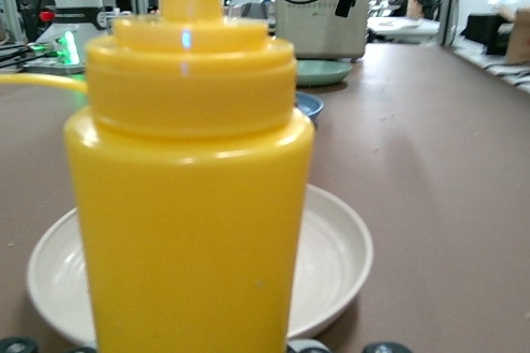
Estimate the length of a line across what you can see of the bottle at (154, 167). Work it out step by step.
Physical size ≈ 4.0 cm
Endpoints: (71, 167), (308, 167)
Size in the image = 308 − 71 = 237 px
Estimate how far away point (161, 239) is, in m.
0.064
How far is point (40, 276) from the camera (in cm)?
22.5
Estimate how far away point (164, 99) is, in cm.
6.2
